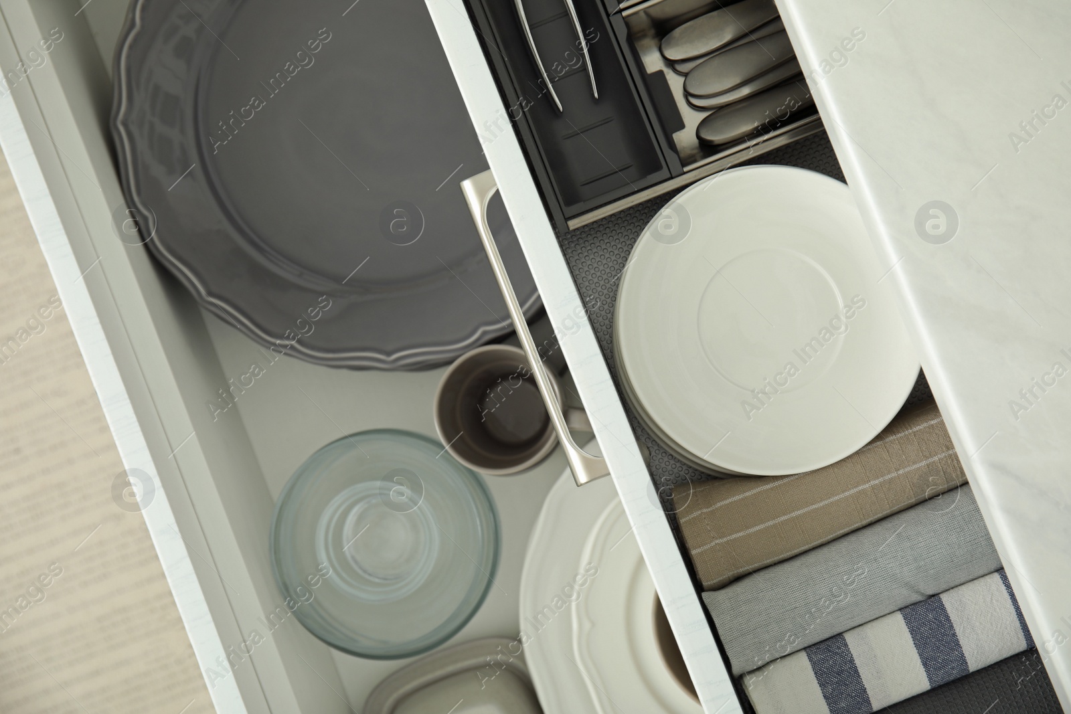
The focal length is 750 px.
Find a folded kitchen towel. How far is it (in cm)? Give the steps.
Location: (815, 500)
Opposite edges: (687, 545), (952, 449)
Size in the image = sqrt((952 - 687)^2 + (545 - 449)^2) = 282 px
Actual size ≈ 18.6 cm
Depth = focal length * actual size / size in the image = 750 * 18.6 / 282 = 49.5 cm
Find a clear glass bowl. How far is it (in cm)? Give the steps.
Location: (385, 545)
Opposite edges: (320, 449), (447, 639)
Size in the image = sqrt((447 - 320)^2 + (639 - 449)^2) = 229 px
Actual size ≈ 19.7 cm
Depth = focal length * actual size / size in the image = 750 * 19.7 / 229 = 64.5 cm
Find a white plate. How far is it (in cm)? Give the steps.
Location: (763, 324)
Opposite edges: (709, 179), (814, 468)
Size in the image = sqrt((814 - 709)^2 + (468 - 179)^2) = 307 px
Actual size ≈ 20.4 cm
Depth = focal length * actual size / size in the image = 750 * 20.4 / 307 = 49.8 cm
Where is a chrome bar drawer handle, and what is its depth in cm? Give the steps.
Location: (573, 452)
Opposite edges: (468, 180), (586, 482)
Size in the image = sqrt((586 - 468)^2 + (482 - 180)^2) = 324 px
Actual size ≈ 16.7 cm
Depth = focal length * actual size / size in the image = 750 * 16.7 / 324 = 38.7 cm
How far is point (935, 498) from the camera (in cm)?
49.3
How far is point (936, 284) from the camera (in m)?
0.330
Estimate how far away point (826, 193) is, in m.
0.499
